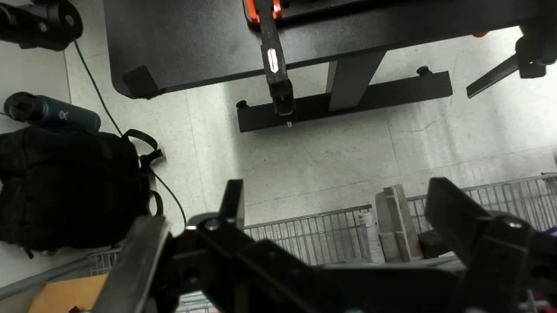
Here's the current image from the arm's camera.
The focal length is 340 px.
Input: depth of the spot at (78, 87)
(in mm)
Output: 1186 millimeters
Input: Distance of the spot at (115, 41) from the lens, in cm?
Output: 33.4 centimeters
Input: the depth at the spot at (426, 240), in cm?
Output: 81.0 centimeters
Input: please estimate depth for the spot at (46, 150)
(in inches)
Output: 30.0 inches
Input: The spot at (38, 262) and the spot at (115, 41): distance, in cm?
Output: 81.6 centimeters
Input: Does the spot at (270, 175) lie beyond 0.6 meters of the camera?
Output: yes
